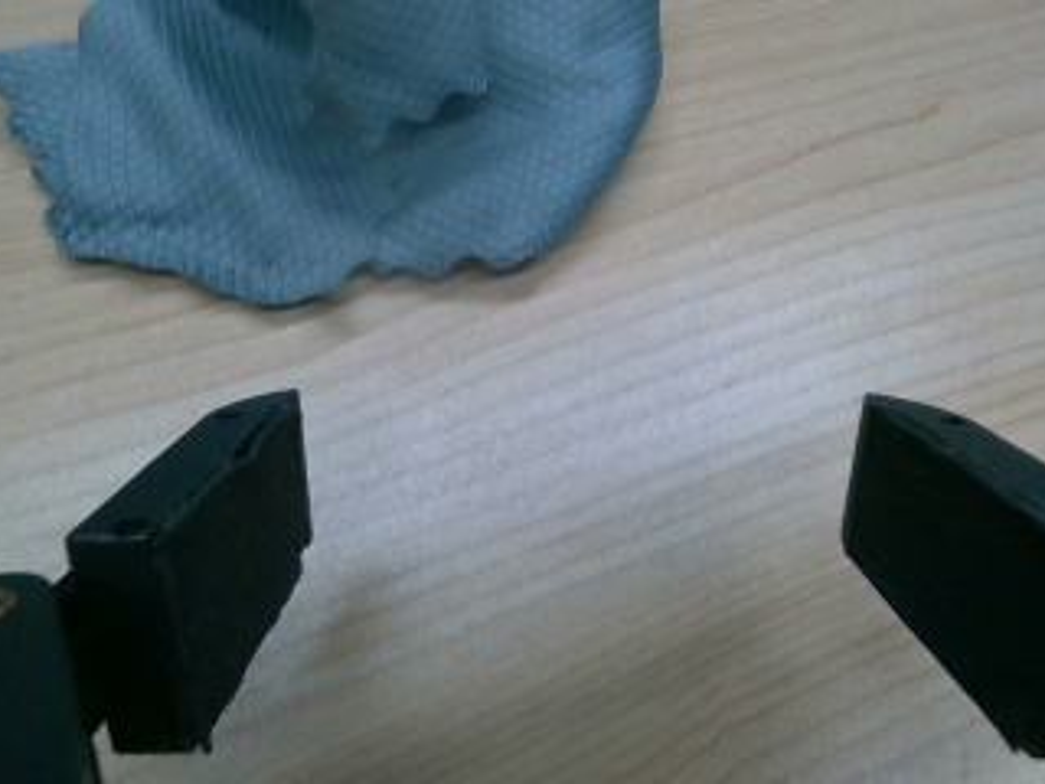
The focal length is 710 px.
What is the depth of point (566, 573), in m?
0.12
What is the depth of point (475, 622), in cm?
11.2
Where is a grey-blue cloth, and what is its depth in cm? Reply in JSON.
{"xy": [282, 142], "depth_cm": 15.0}
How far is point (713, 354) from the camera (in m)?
0.14
